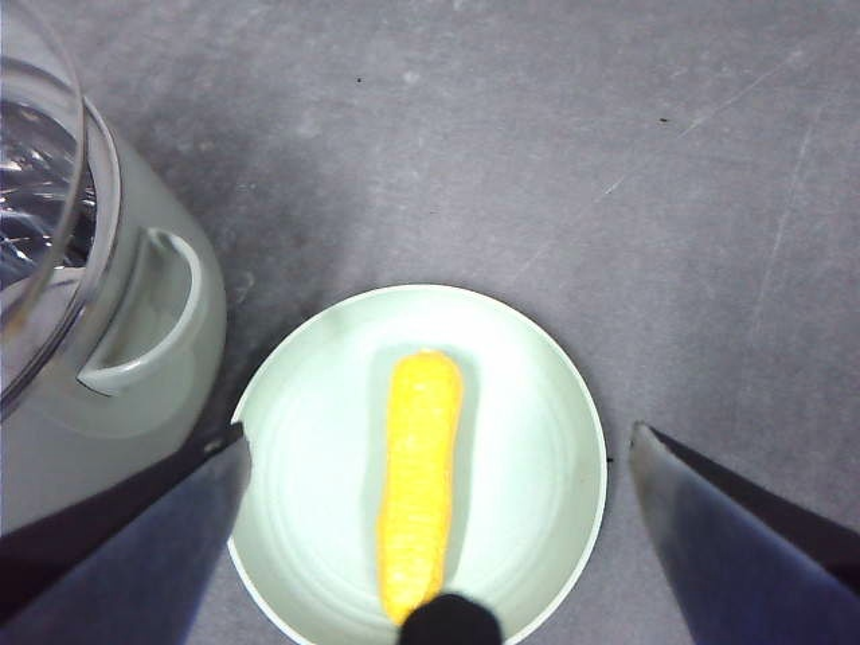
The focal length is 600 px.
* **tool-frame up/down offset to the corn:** Down: 11 cm
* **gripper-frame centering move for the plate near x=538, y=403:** Right: 6 cm, down: 9 cm
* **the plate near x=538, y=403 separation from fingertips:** 21 cm
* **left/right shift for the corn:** Left: 1 cm
